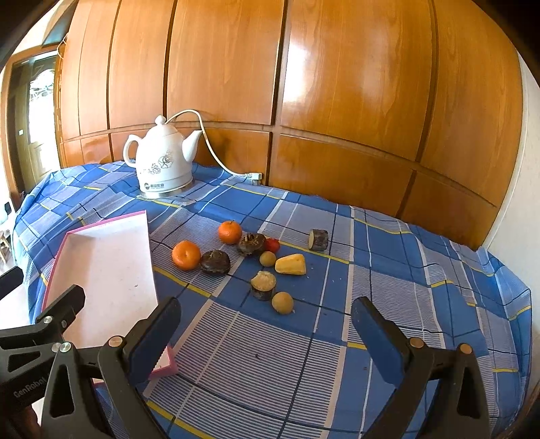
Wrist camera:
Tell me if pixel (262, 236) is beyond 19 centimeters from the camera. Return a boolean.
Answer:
true
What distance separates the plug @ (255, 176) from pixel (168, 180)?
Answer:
I get 23.1 centimeters.
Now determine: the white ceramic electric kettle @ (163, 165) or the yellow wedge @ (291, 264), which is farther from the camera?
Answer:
The white ceramic electric kettle is further away.
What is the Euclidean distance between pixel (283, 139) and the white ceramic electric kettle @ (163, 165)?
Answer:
30.6 centimeters
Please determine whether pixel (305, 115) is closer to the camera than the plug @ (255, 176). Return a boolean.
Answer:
true
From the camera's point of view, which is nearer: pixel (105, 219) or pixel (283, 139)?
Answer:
It looks like pixel (105, 219) is nearer.
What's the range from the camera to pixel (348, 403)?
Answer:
About 14.9 centimeters from the camera.
